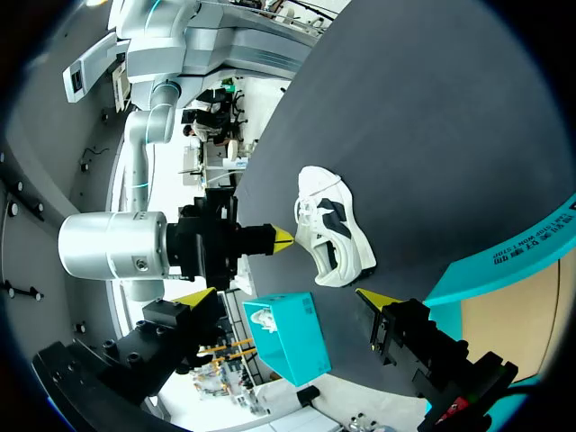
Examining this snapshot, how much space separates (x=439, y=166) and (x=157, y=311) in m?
0.355

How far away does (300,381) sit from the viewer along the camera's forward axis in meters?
0.423

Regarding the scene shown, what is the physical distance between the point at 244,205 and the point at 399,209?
875 mm

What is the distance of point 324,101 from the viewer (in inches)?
16.45

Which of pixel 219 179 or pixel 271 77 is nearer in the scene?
pixel 271 77

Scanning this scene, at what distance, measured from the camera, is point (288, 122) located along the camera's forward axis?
1.888 feet

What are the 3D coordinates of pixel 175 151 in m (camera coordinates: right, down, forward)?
(-2.359, -1.478, 3.398)

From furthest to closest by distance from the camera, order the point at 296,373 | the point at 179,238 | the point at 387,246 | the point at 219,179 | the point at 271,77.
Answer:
the point at 219,179
the point at 271,77
the point at 296,373
the point at 387,246
the point at 179,238

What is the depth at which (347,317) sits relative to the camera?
1.394 feet

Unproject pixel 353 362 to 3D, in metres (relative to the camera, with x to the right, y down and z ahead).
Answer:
(0.189, 0.397, 0.399)

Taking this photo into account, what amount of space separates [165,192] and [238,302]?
2479 mm

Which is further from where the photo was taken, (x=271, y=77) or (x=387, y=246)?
(x=271, y=77)

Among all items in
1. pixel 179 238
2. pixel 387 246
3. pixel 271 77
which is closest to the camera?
pixel 179 238

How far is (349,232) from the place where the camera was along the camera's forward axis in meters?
0.357

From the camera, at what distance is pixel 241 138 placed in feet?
11.415

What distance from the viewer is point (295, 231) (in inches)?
23.92

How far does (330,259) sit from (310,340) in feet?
0.983

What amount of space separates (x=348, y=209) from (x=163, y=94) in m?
0.741

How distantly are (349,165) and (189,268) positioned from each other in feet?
1.193

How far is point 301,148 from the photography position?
534 mm

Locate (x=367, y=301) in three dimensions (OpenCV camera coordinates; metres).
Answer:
(0.039, 0.039, 0.080)

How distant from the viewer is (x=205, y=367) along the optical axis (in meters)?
2.279

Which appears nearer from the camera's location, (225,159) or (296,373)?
(296,373)
